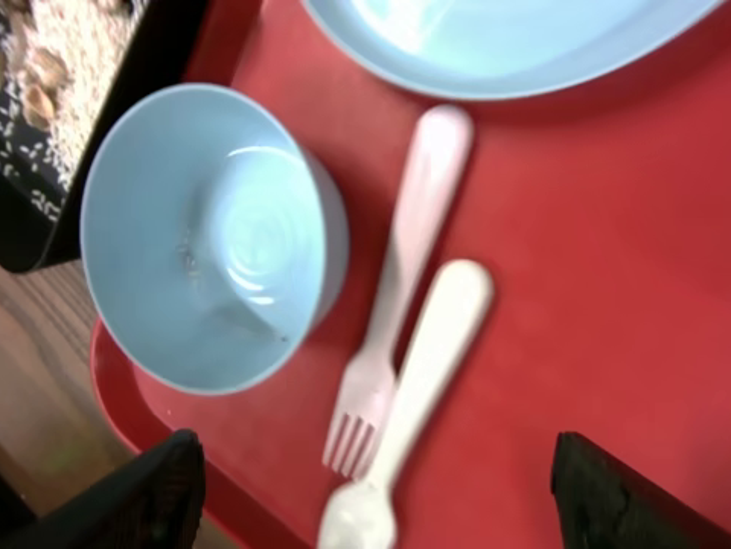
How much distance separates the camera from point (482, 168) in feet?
0.644

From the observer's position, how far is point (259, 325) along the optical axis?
0.788ft

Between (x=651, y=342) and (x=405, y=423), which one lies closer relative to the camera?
(x=651, y=342)

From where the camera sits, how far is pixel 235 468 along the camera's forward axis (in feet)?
0.851

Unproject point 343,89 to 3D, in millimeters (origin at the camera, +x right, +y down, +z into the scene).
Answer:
(-9, -81, 216)

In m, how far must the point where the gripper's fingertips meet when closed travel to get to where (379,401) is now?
0.123

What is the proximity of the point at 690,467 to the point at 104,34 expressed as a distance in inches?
13.03

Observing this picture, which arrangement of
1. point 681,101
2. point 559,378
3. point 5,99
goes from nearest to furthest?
point 681,101 < point 559,378 < point 5,99

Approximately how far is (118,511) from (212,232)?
19.4cm

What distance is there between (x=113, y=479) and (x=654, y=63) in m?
0.199

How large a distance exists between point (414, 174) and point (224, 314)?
0.387 feet

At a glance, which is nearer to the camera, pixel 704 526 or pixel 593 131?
pixel 704 526

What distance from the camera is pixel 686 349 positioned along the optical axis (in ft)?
0.574

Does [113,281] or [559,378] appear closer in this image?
[559,378]

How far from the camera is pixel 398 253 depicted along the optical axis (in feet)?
0.668

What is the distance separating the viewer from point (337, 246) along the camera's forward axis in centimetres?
19.6

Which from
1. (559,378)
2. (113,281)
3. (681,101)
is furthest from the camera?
(113,281)

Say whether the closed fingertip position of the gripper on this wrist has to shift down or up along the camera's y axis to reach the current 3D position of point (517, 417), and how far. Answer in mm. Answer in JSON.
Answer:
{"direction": "down", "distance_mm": 24}

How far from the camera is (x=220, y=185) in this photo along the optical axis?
9.49 inches

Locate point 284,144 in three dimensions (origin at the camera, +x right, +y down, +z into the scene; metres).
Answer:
(-0.036, -0.058, 0.221)

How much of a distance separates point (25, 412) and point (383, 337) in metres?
0.265

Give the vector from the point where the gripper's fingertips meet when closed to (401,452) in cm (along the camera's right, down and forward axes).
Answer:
(1.4, 4.3, 11.9)

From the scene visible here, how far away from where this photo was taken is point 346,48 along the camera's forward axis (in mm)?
195

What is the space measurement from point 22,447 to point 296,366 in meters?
0.227

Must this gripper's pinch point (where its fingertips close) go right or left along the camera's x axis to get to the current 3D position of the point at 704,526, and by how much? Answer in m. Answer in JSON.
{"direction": "right", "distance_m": 0.039}

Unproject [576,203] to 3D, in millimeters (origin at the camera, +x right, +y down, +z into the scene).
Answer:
(80, -27, 185)

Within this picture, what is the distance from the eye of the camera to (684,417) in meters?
0.177
